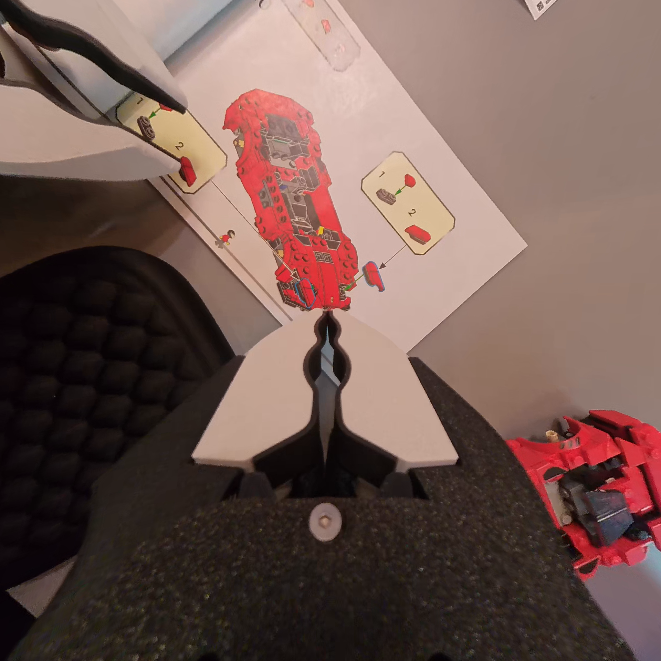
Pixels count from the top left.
Along the camera's viewing axis, the surface at (75, 497) is thirteen centimetres out.
Taking depth into account, the surface at (38, 397) and the surface at (388, 415) are fifteen centimetres apart.
As the crow flies, the surface at (630, 569) to the surface at (75, 497) is thirty-one centimetres.
The camera is separated from the surface at (630, 569) by seventeen centimetres.
